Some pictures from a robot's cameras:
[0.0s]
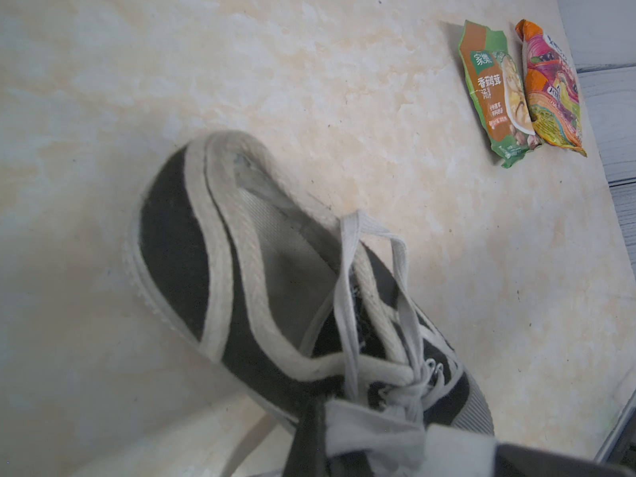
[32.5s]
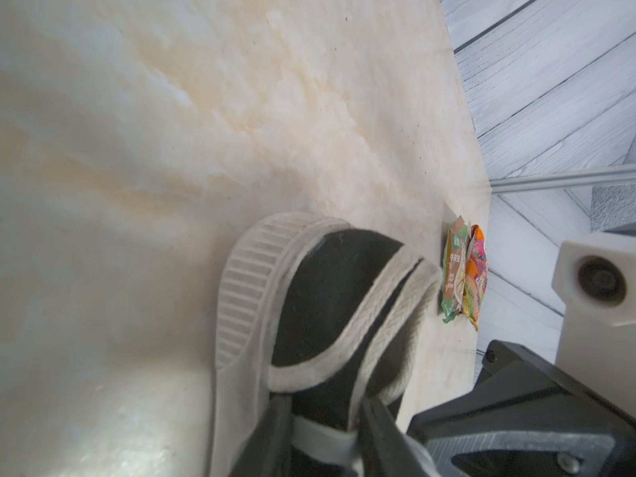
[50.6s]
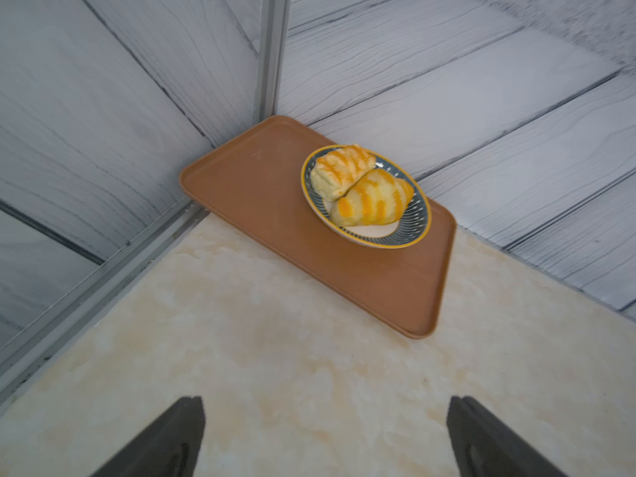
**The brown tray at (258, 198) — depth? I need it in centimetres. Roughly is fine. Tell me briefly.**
Estimated at 37 cm.

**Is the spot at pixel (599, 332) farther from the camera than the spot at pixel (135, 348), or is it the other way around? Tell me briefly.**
Probably the spot at pixel (599, 332).

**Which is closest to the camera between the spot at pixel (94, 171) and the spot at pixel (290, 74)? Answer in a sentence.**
The spot at pixel (94, 171) is closest.

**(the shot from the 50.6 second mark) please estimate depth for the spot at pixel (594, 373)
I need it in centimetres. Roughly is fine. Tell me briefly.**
Looks like 36 cm.

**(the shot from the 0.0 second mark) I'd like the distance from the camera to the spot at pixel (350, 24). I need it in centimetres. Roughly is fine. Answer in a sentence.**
The spot at pixel (350, 24) sits about 23 cm away.

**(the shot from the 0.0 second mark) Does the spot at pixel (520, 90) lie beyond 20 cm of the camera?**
Yes.

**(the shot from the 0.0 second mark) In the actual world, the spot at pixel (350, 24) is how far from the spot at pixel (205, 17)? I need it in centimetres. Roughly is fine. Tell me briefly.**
Just about 12 cm.

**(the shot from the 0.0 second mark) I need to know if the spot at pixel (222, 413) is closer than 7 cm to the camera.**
No.

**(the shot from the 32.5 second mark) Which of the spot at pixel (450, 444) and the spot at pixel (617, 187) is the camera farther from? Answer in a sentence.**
It would be the spot at pixel (617, 187).

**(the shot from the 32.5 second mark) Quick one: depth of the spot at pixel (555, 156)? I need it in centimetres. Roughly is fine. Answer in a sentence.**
The camera is 61 cm from the spot at pixel (555, 156).

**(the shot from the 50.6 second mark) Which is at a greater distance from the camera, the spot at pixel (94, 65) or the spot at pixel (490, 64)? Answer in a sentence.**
The spot at pixel (490, 64) is further.

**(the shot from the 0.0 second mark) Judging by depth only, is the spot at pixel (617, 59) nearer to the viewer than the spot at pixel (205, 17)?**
No.

